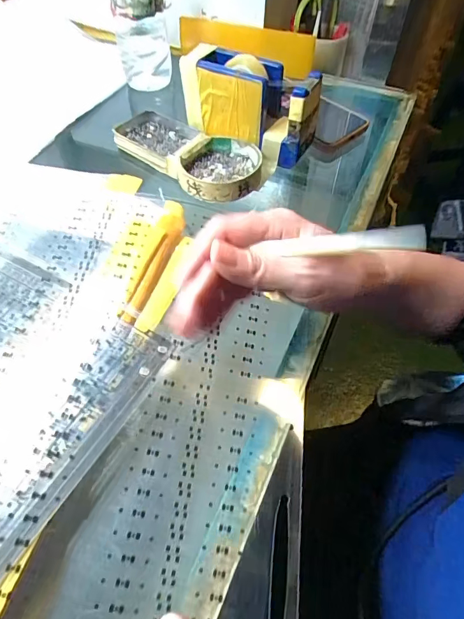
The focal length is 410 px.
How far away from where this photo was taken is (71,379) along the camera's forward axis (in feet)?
0.82

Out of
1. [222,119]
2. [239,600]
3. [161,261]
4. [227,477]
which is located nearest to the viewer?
[239,600]

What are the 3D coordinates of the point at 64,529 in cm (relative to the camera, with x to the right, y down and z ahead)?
(-8.7, 11.5, 21.0)

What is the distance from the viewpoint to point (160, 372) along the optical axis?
0.866 ft

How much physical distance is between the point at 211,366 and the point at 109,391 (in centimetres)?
6.8

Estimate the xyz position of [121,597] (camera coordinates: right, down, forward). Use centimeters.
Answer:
(-5.7, 14.7, 20.6)

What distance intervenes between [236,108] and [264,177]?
0.07 meters

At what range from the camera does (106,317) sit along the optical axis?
278 millimetres

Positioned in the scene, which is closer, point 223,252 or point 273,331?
point 223,252

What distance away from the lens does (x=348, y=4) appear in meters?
0.56

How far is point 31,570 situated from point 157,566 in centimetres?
6.2

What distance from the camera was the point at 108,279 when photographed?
0.29 metres

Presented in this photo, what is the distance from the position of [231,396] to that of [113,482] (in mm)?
89

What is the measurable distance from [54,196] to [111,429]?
224mm

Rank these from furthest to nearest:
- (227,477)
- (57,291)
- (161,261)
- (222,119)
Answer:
1. (222,119)
2. (161,261)
3. (57,291)
4. (227,477)

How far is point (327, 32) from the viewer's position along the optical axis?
2.080 ft

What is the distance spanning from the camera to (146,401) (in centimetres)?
25.2

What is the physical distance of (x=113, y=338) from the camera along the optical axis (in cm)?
27.1

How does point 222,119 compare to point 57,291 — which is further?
point 222,119

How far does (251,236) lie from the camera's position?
236 mm

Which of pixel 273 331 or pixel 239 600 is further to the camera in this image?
pixel 273 331

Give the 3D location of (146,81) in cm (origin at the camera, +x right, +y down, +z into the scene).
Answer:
(-11.2, -30.1, 54.1)

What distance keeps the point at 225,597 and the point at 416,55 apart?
73.4cm
